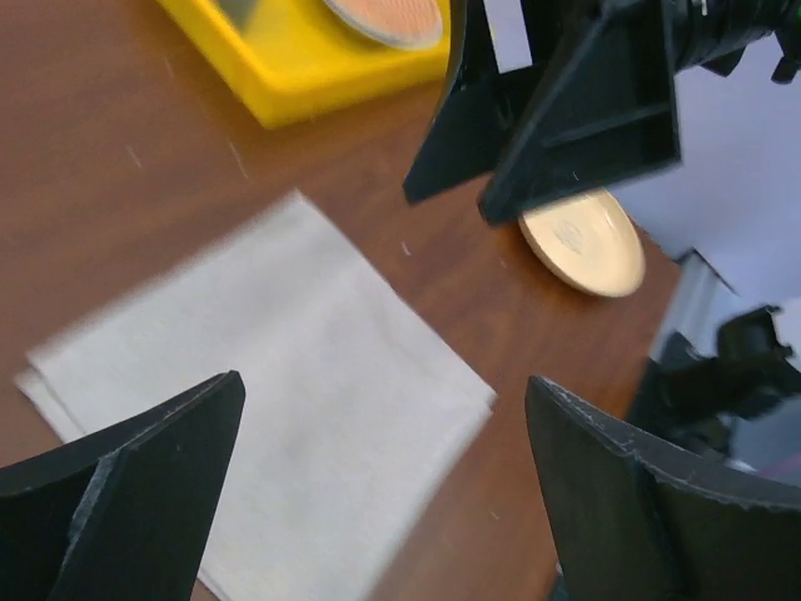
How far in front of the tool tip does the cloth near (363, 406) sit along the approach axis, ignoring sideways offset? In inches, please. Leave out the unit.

4.3

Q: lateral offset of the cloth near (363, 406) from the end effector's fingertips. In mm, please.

25 to the left

